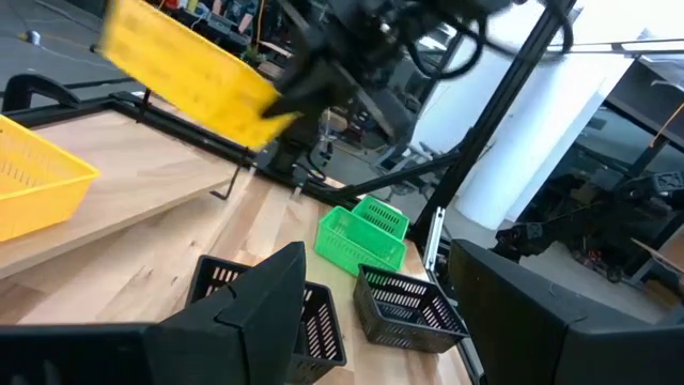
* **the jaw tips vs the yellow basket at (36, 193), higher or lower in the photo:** lower
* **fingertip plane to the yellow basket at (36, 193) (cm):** 16.1
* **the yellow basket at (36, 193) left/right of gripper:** left
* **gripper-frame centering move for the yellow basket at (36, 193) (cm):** 25.8 to the left, 3.6 down
